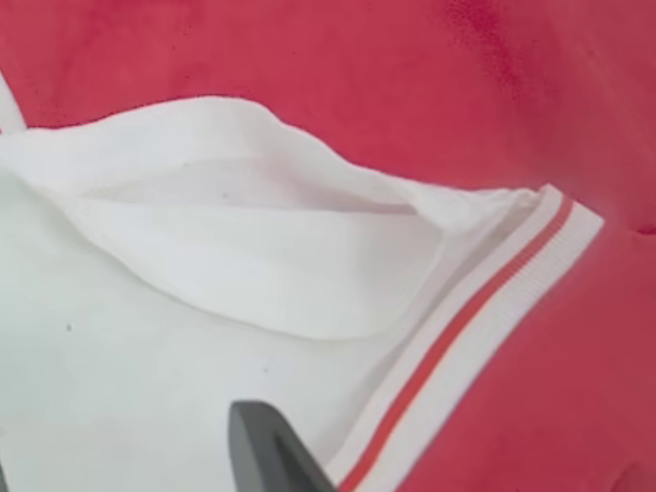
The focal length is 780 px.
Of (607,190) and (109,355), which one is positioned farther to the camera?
(607,190)

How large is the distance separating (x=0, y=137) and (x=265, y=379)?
85 mm

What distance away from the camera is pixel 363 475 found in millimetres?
176

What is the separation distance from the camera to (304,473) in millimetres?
90

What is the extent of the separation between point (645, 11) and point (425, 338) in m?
0.144

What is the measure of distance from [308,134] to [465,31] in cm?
7.3

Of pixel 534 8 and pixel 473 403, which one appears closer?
pixel 473 403

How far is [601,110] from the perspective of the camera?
24.9cm

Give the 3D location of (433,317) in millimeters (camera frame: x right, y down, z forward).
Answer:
(24, 18, 201)

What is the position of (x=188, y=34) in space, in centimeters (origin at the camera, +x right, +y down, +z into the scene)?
(-3.8, -5.8, 21.9)

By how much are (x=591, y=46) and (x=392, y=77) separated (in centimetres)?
6.1

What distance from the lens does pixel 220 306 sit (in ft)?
0.604

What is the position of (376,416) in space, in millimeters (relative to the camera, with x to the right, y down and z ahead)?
(11, 39, 185)

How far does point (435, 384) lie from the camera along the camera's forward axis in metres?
0.193

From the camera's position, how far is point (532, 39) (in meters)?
0.252

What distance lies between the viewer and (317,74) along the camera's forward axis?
22.9 centimetres

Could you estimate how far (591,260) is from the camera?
22.0 centimetres

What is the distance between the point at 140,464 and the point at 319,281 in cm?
6.1

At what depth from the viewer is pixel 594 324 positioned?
216 millimetres

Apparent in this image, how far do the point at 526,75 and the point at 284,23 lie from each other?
70mm
